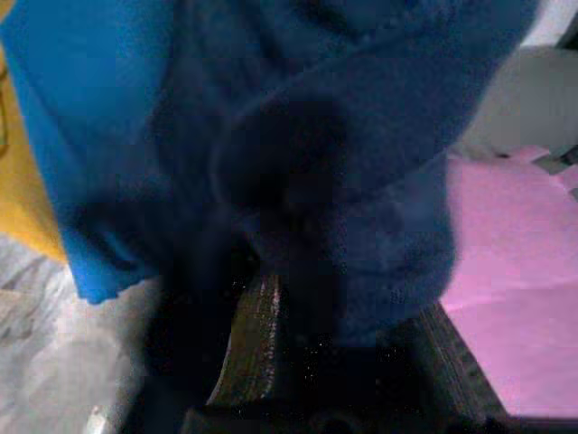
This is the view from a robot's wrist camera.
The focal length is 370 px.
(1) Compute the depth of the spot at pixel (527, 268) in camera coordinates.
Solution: Around 44.6 cm.
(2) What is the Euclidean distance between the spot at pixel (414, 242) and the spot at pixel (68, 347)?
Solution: Around 94.5 cm.
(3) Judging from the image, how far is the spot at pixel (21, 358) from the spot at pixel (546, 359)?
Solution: Around 94.5 cm.
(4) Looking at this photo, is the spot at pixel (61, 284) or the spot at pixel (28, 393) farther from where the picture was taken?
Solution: The spot at pixel (61, 284).
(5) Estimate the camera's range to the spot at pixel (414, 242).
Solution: Around 5.9 cm.
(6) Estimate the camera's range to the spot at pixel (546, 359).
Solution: Around 37.6 cm.
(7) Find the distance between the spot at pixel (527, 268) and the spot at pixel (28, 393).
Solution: Around 90.8 cm.
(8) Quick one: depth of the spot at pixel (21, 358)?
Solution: Around 77.8 cm.
